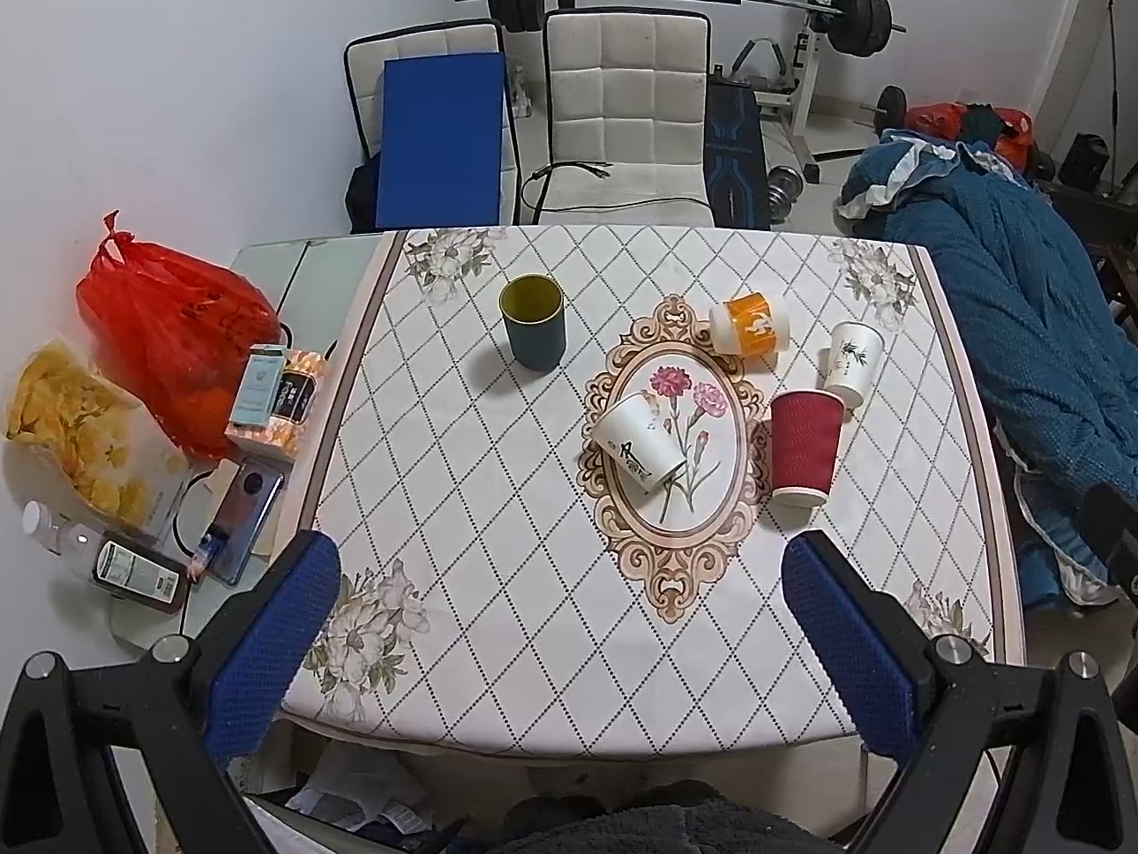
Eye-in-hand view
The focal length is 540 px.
Q: Planning a pinch grasp on the white cup seen at (630, 430): how wide is it? Roughly is fine.
A: approximately 6 centimetres
Q: So how long's the white cup seen at (630, 430)? Roughly is fine.
A: approximately 10 centimetres
Q: The orange-and-white cup seen at (747, 327) — depth? Roughly is fine.
A: approximately 62 centimetres
Q: what is distance of the white cup seen at (630, 430) to the camera
Roughly is fine.
A: approximately 56 centimetres
